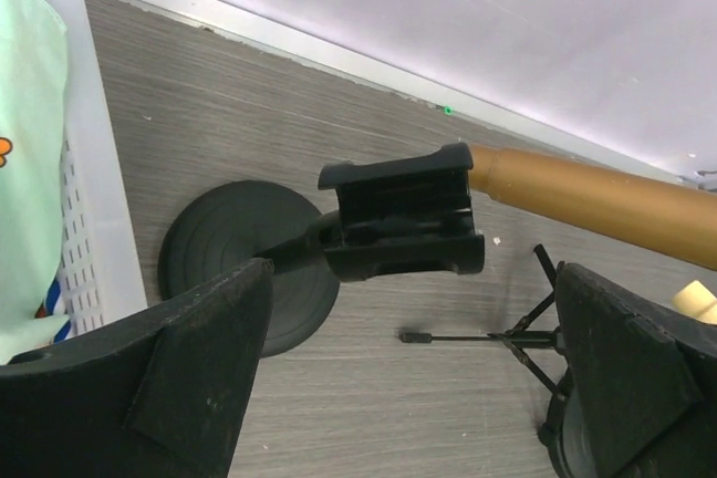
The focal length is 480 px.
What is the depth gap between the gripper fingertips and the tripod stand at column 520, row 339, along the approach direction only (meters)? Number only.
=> 0.087
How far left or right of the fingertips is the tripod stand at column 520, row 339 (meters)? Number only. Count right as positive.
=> 0.082
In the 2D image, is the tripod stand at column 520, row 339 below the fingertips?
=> yes
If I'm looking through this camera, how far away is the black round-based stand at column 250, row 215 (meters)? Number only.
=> 0.295
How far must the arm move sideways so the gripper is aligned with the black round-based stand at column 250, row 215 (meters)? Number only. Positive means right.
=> -0.103
